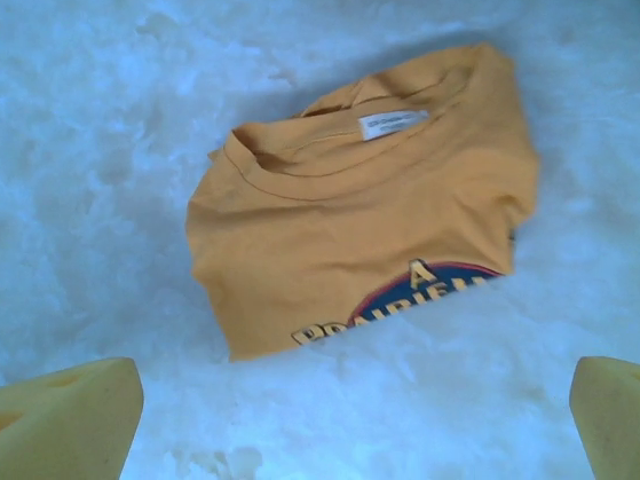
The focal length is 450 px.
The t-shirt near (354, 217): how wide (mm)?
about 157 mm

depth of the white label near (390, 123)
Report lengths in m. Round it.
about 0.29 m

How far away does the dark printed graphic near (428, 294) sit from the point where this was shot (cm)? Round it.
about 30 cm

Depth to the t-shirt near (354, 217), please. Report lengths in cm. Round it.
about 29 cm

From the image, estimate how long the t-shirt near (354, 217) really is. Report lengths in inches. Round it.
about 9 in

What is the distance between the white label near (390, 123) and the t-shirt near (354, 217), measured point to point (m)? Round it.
about 0.07 m

